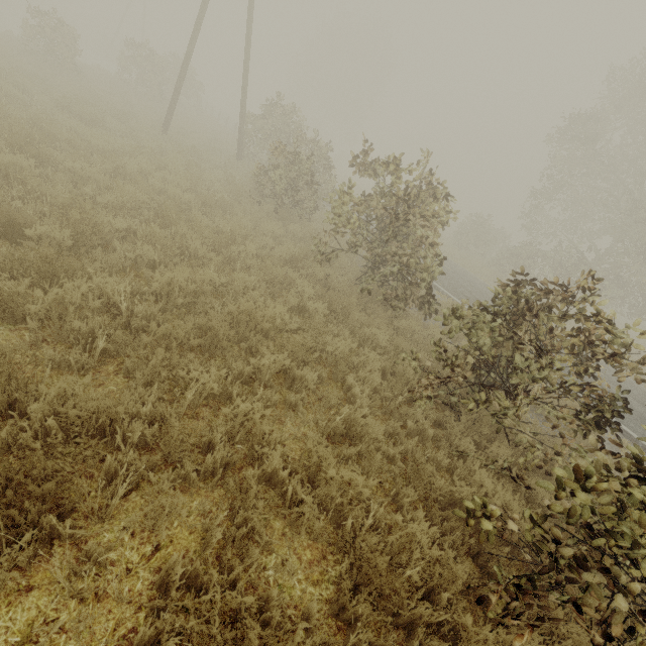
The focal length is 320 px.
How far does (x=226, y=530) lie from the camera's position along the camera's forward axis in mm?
2732

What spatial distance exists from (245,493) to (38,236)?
4.97 meters

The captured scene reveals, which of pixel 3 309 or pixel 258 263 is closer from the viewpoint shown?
pixel 3 309

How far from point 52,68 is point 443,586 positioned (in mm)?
24202

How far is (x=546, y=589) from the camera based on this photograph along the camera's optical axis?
327 centimetres

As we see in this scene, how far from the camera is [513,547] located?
3.84 m

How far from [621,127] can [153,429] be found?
31.7 metres

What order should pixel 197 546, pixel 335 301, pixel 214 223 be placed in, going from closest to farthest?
pixel 197 546 < pixel 335 301 < pixel 214 223

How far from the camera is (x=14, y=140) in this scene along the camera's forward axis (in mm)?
6324

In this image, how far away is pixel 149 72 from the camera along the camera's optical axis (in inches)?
821

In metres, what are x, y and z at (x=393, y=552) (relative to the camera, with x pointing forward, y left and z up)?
(3.16, -0.69, -2.25)

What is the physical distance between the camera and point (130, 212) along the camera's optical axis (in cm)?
655

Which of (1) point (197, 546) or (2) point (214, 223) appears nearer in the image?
(1) point (197, 546)

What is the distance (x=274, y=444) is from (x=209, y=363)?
4.47ft

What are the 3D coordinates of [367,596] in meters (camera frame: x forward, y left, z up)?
(2.63, -0.37, -2.22)

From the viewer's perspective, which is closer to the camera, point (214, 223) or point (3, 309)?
point (3, 309)

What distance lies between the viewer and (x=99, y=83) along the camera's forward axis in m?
19.1

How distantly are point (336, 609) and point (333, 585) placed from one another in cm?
24

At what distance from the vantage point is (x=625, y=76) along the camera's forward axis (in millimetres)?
21141

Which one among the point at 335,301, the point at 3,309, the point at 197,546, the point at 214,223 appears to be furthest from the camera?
the point at 214,223

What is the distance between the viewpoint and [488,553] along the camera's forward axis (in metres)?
3.19

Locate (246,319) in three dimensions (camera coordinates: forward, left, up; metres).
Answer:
(4.94, 1.16, 0.05)
